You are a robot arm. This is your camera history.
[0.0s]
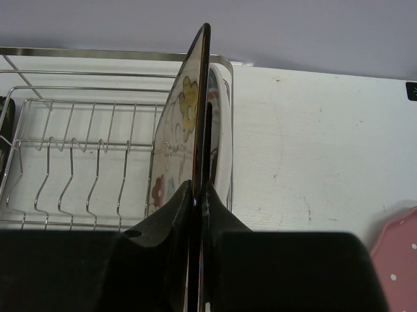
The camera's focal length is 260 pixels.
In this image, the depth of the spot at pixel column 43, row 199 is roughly 347 millimetres.
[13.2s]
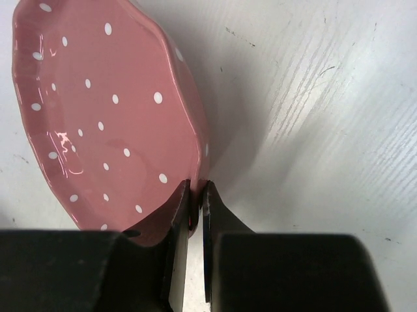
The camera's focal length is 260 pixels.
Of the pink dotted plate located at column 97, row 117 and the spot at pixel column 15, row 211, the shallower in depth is the pink dotted plate located at column 97, row 117.
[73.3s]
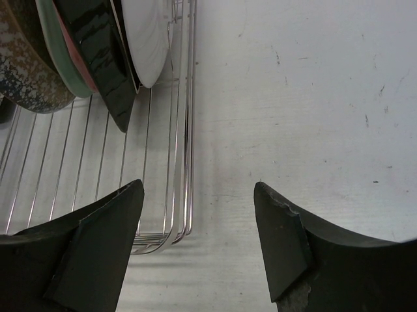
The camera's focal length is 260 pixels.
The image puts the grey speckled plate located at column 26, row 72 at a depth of 223 millimetres.
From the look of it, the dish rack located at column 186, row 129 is 330 millimetres from the camera.
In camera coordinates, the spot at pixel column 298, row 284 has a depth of 80 millimetres.
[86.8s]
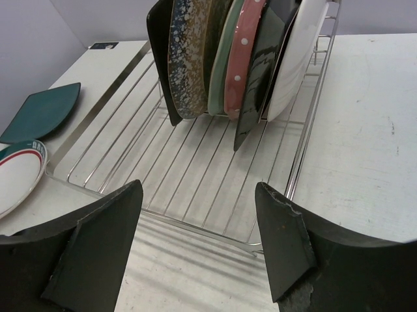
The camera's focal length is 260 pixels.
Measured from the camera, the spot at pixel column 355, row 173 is 326 millimetres away.
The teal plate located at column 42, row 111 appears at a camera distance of 621 millimetres.
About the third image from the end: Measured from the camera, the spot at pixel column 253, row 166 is 174 millimetres away.
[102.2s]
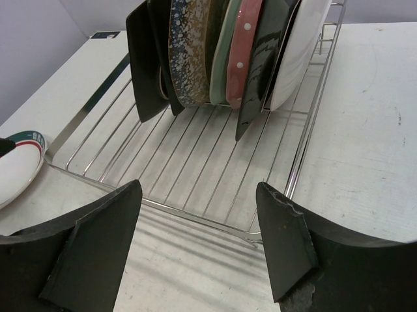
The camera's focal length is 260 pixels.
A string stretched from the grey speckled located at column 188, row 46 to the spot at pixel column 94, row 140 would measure 323 millimetres.
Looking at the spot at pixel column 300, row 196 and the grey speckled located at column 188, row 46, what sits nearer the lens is the grey speckled located at column 188, row 46.
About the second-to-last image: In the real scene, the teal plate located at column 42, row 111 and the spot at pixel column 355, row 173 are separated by 682 millimetres, point to point.
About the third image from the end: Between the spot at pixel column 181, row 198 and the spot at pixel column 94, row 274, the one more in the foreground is the spot at pixel column 94, row 274.
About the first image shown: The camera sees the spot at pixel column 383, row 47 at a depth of 361 millimetres.
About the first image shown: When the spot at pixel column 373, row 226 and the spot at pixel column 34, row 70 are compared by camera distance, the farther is the spot at pixel column 34, row 70.
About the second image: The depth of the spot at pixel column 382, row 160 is 138 millimetres.
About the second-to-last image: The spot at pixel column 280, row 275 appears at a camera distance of 100 millimetres.
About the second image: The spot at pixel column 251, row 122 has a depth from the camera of 168 millimetres.
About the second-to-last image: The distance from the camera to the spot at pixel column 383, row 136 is 344 millimetres.
